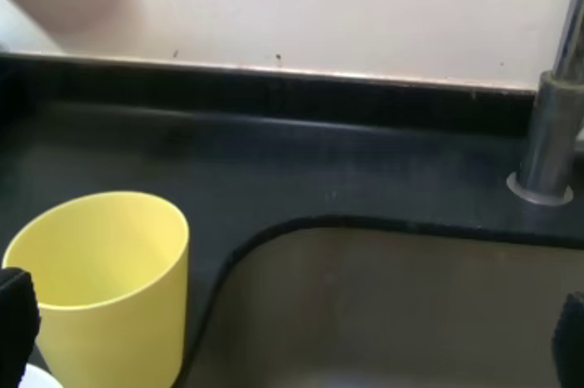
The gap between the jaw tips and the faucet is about 0.32 m.
